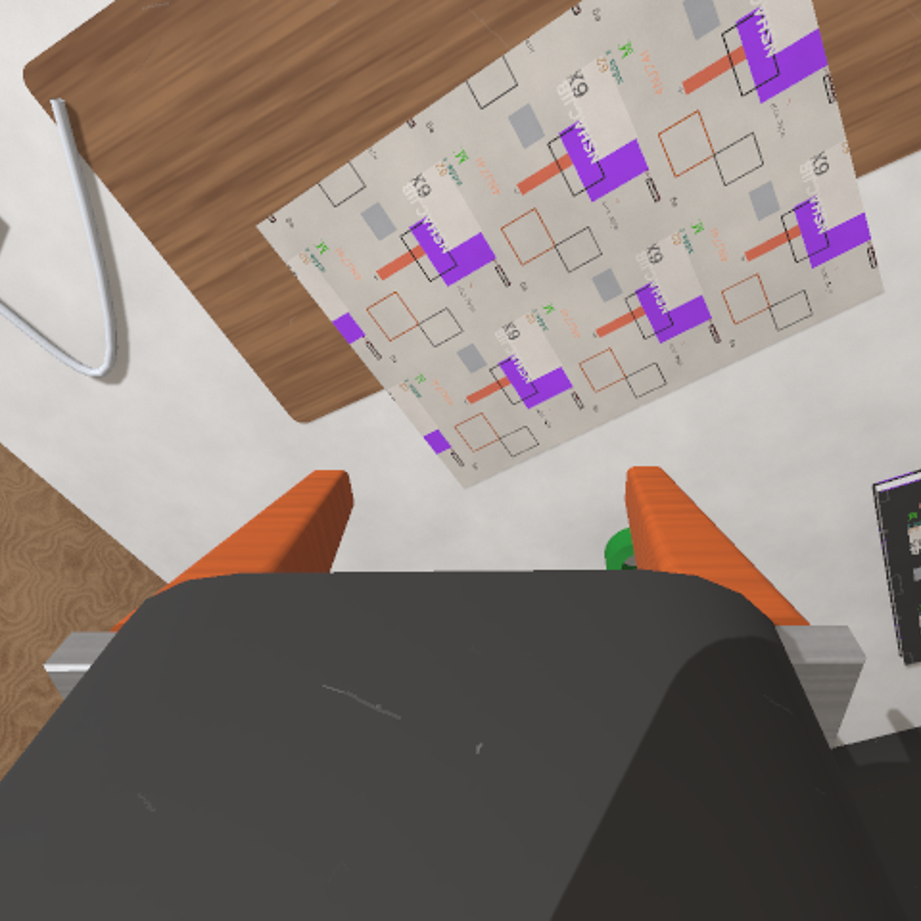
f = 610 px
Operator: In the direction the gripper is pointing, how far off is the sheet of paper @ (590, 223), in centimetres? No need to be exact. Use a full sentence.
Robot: Depth-wise, along the approach, the sheet of paper @ (590, 223) lies in front of the fingers by 26 cm.
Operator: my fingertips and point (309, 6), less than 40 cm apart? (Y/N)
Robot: Y
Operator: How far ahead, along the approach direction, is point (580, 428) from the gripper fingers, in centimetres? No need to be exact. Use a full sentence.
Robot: Depth-wise, along the approach, point (580, 428) lies in front of the fingers by 27 cm.
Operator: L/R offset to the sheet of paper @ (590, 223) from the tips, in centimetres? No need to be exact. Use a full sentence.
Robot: Relative to the jaws, the side-to-side position of the sheet of paper @ (590, 223) is 4 cm to the right.
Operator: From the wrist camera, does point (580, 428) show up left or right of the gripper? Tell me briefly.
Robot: Relative to my fingers, point (580, 428) is on my right.
